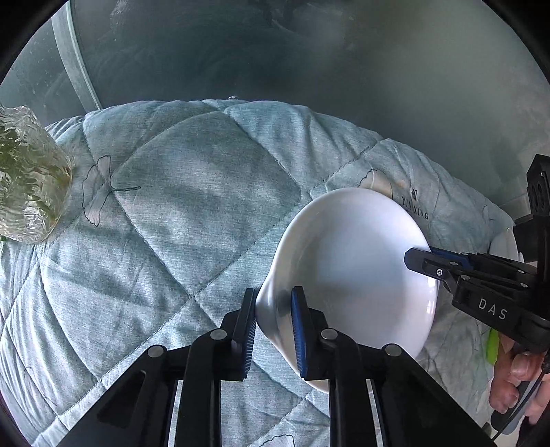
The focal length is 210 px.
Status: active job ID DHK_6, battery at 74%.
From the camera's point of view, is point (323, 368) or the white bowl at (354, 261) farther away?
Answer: the white bowl at (354, 261)
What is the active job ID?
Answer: DHK_6
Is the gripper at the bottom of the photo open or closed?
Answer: The gripper is partly open, with a gap between its two black fingers.
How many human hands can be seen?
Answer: One human hand can be seen.
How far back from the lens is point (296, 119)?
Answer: about 5.0 inches
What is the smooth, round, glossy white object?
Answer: It is a white dish, like a shallow bowl or plate.
